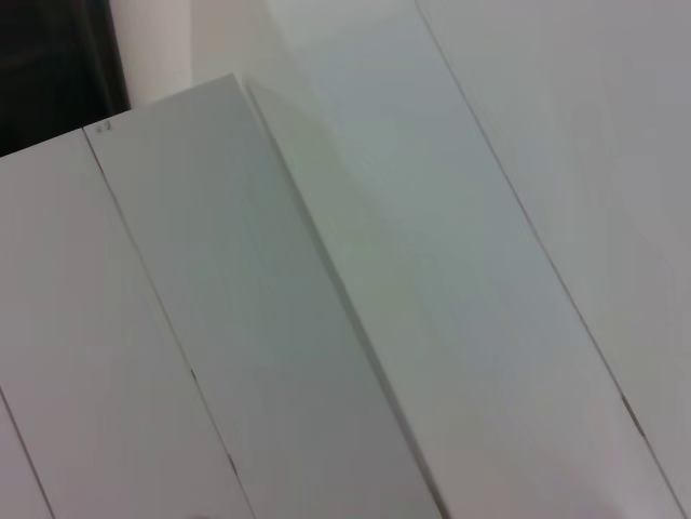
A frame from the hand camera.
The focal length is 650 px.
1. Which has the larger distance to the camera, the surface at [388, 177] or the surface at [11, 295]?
the surface at [11, 295]
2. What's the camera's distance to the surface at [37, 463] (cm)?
approximately 137 centimetres
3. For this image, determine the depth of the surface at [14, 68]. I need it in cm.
approximately 365 centimetres
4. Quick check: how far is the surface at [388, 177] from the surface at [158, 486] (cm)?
approximately 87 centimetres
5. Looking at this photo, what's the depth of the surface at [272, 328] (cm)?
approximately 145 centimetres
